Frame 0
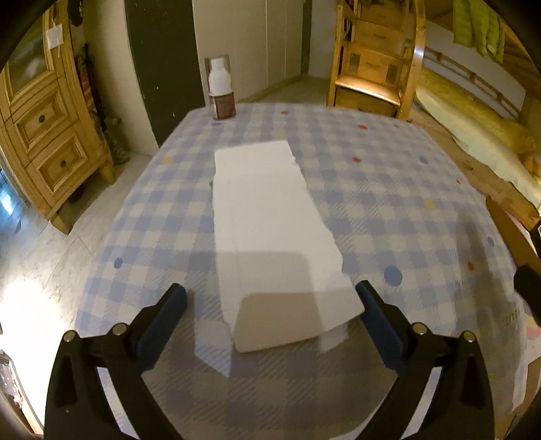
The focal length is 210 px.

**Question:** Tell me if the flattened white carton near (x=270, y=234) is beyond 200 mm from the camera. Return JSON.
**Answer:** {"result": false}

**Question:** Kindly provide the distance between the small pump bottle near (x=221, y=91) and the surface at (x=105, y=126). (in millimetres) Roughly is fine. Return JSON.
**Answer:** {"result_mm": 1105}

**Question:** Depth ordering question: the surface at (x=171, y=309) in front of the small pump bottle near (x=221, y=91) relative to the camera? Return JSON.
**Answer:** {"result": true}

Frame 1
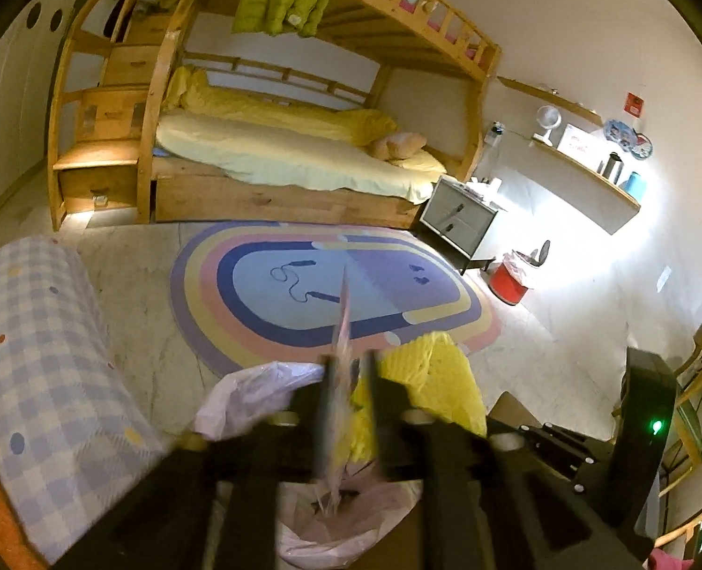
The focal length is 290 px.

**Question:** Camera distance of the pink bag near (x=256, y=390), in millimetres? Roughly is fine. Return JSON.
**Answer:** {"result_mm": 349}

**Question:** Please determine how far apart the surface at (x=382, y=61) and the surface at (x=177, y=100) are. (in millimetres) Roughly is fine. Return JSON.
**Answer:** {"result_mm": 1997}

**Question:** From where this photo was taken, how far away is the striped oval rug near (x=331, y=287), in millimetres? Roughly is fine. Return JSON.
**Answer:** {"result_mm": 1041}

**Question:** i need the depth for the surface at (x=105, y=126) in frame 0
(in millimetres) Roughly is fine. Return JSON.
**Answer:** {"result_mm": 790}

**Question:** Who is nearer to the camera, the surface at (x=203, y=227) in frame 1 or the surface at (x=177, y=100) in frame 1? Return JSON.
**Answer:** {"result": "surface at (x=203, y=227) in frame 1"}

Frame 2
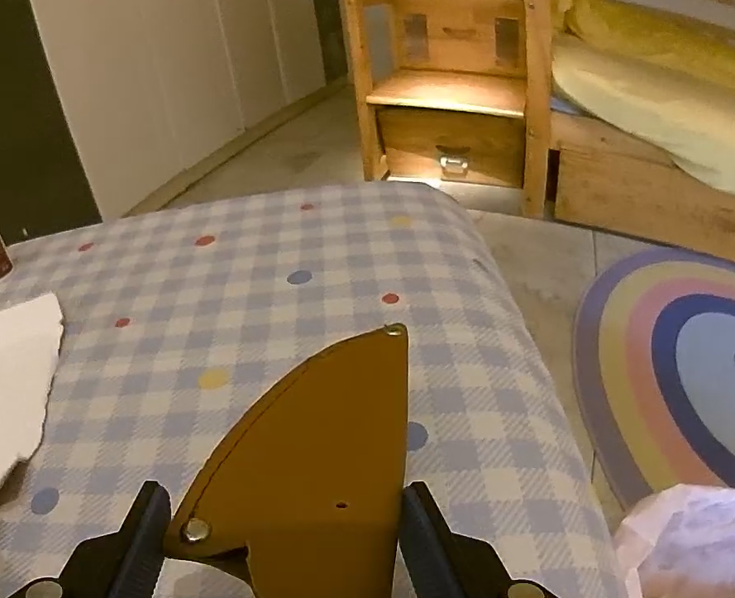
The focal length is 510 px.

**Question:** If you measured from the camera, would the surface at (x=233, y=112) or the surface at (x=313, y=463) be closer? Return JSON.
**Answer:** {"result": "surface at (x=313, y=463)"}

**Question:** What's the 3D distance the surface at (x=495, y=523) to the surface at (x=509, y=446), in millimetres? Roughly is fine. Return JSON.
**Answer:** {"result_mm": 39}

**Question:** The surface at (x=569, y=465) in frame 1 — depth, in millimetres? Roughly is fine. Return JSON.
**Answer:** {"result_mm": 128}

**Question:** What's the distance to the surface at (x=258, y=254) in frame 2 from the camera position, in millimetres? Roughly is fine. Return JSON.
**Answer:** {"result_mm": 335}

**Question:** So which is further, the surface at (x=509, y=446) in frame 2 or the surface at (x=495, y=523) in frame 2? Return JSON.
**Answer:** {"result": "surface at (x=509, y=446) in frame 2"}

